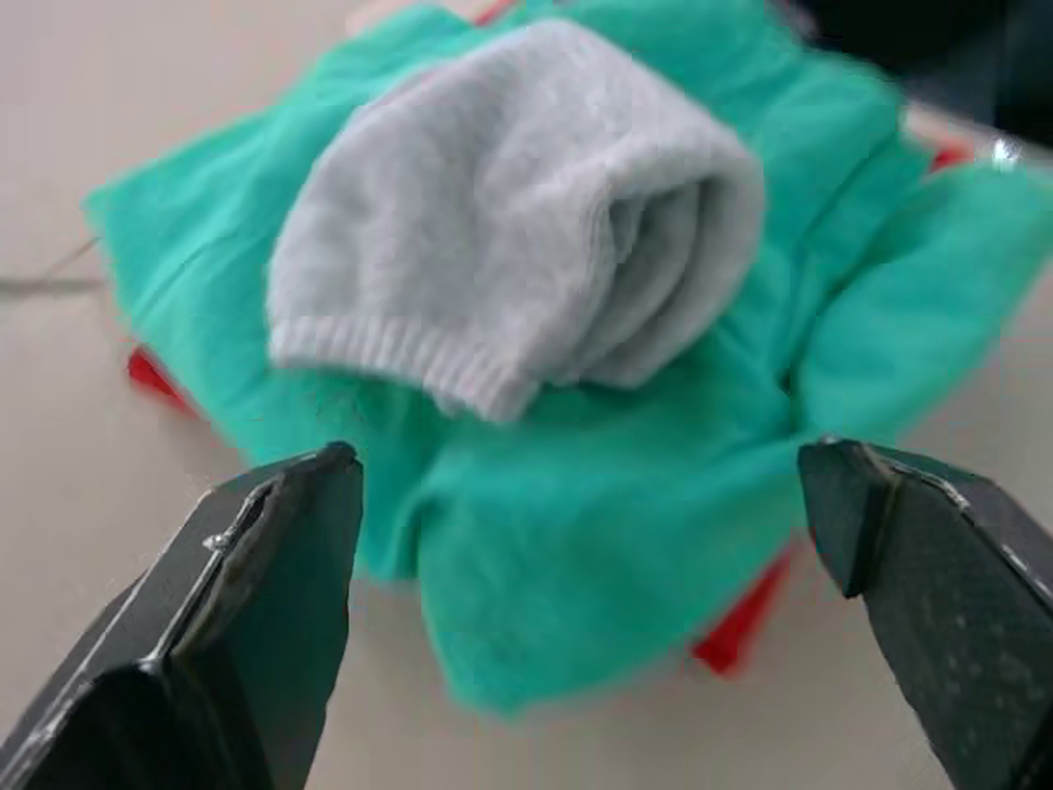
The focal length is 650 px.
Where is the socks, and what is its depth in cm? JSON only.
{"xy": [527, 246], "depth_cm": 13.4}
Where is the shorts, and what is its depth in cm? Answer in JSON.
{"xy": [560, 494], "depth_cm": 12.7}
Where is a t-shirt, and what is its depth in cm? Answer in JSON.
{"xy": [560, 568], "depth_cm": 12.5}
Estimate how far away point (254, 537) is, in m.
0.066
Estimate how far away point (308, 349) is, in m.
0.150
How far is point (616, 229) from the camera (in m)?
0.131
